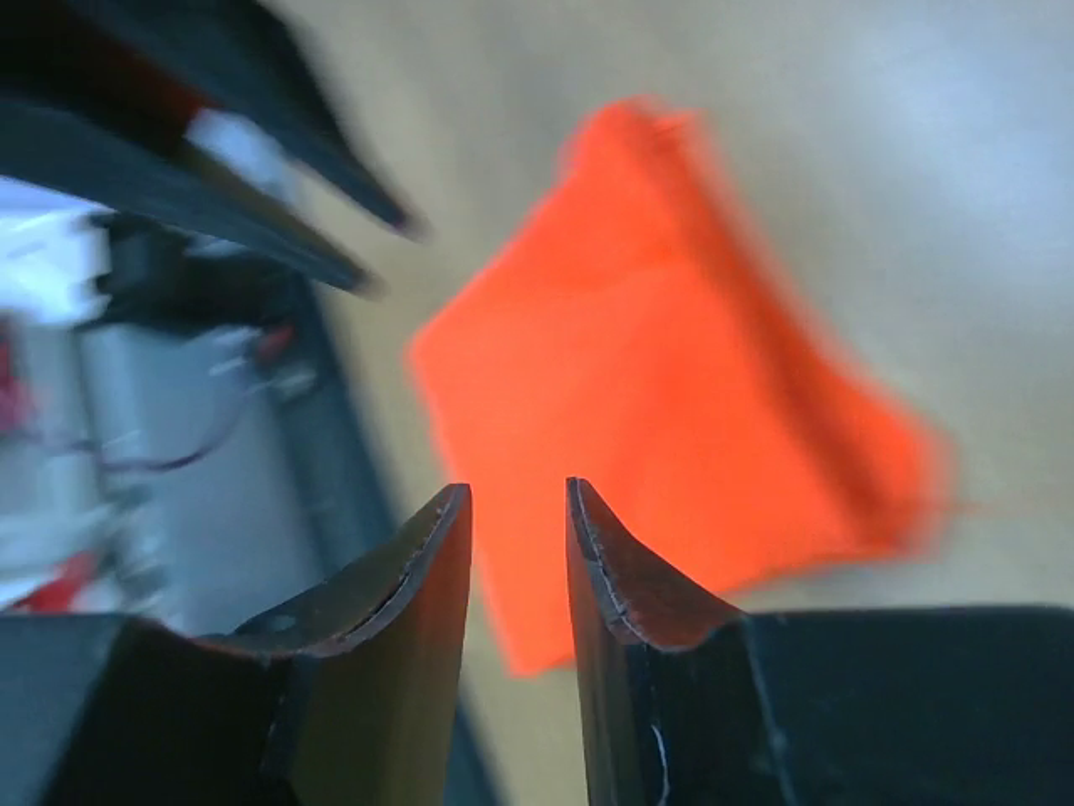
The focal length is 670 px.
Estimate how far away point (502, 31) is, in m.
0.366
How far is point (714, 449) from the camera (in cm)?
29.1
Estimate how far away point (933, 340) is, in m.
0.233
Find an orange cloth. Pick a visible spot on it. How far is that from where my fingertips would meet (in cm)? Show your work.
Where the fingertips would meet: pixel (516, 493), depth ≈ 14.9 cm
Orange cloth: pixel (631, 351), depth ≈ 31.5 cm
Ahead = object depth - fingertip depth = 31.5 - 14.9 = 16.6 cm
Right of the fingertips ≈ 4.9 cm
Down from the fingertips ≈ -4.6 cm
Total distance = √(ahead² + right² + down²) = √(16.6² + 4.9² + (-4.6)²) = 17.9 cm
